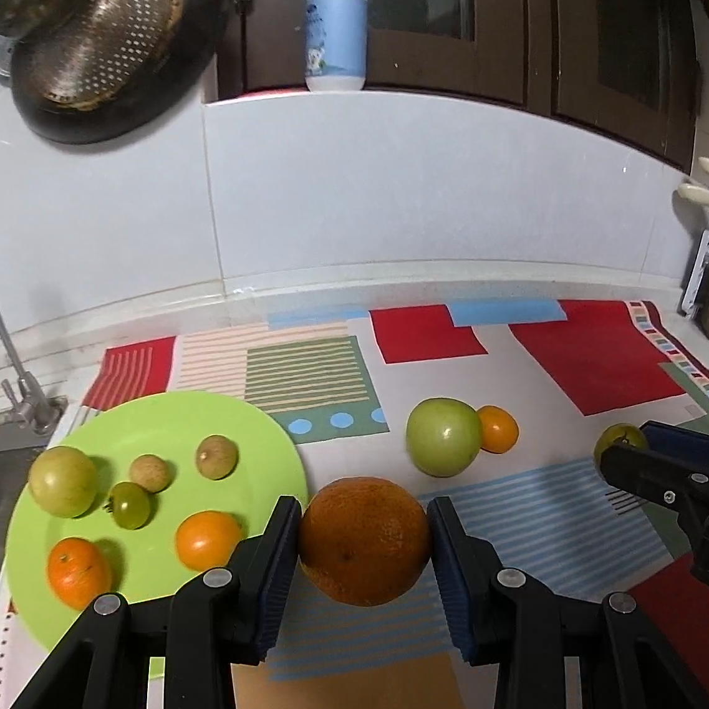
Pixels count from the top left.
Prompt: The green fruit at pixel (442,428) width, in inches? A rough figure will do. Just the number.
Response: 2

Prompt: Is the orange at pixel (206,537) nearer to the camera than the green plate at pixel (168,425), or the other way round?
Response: orange

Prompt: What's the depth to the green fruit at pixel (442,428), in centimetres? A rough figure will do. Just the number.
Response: 22

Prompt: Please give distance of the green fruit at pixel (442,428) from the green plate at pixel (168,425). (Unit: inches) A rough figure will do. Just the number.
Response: 8

